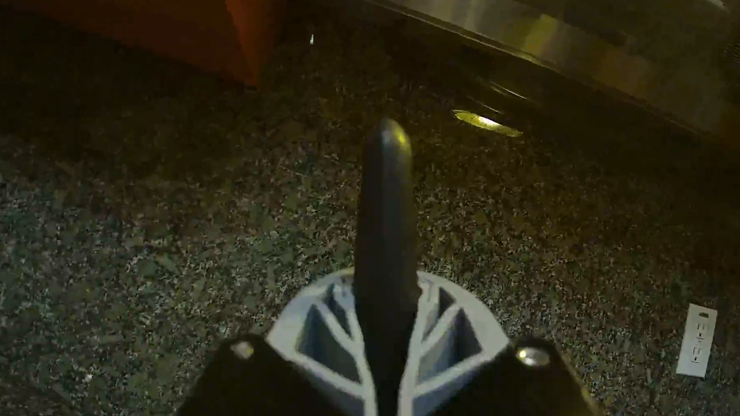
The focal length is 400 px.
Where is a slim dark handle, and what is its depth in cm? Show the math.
Location: (386, 189)
Opposite edges: (354, 279), (417, 275)
Size in pixels = √((417 − 354)² + (279 − 275)²) = 63 px
Physical size ≈ 1.6 cm
Depth = focal length × physical size / size in pixels = 400 × 1.6 / 63 = 10.2 cm
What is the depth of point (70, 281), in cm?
44.4
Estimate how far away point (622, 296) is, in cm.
56.3
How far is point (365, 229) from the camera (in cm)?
10.6
